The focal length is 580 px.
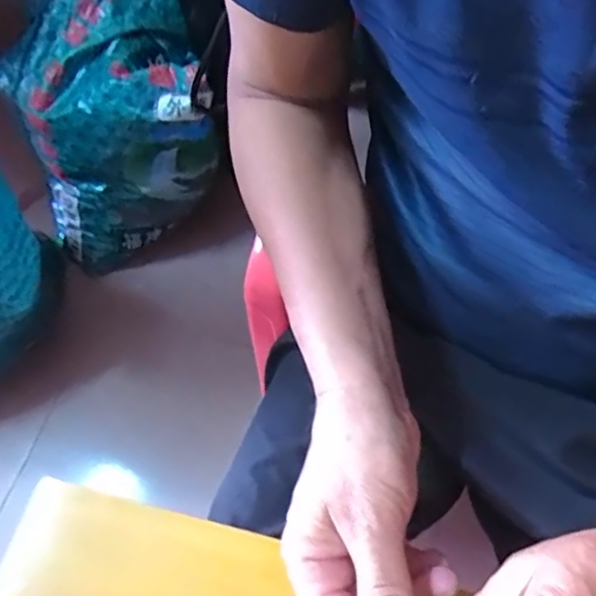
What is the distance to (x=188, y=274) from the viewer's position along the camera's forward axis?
1.10 metres

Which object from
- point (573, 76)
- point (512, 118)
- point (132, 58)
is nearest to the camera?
point (573, 76)

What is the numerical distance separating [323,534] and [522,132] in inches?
8.05

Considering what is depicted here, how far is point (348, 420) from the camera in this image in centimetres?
27.0

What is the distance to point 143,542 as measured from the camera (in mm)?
332

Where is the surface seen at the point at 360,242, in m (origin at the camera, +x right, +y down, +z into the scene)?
(0.038, -0.033, 0.349)

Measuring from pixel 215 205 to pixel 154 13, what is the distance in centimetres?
30.2

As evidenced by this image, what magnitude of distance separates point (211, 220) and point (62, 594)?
30.88 inches

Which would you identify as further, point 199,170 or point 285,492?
point 199,170

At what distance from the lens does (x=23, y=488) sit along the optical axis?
946 mm

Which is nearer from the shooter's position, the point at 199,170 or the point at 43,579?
the point at 43,579

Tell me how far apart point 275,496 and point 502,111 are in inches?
11.33

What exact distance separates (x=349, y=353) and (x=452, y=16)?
15.6 cm

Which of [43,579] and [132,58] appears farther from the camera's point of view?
[132,58]

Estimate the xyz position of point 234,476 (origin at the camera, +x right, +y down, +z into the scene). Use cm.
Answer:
(-4.8, 13.6, 43.5)

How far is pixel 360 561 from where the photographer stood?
9.66 inches

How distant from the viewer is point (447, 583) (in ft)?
0.85

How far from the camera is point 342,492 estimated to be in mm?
255

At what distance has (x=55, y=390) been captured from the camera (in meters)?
0.96

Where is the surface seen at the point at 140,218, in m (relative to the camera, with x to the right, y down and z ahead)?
(-0.241, -0.121, 0.927)

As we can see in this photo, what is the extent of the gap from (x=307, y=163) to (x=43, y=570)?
0.904 ft

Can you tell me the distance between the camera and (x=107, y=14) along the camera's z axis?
82.4 cm

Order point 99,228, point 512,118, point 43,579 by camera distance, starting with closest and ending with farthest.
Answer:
point 512,118 → point 43,579 → point 99,228
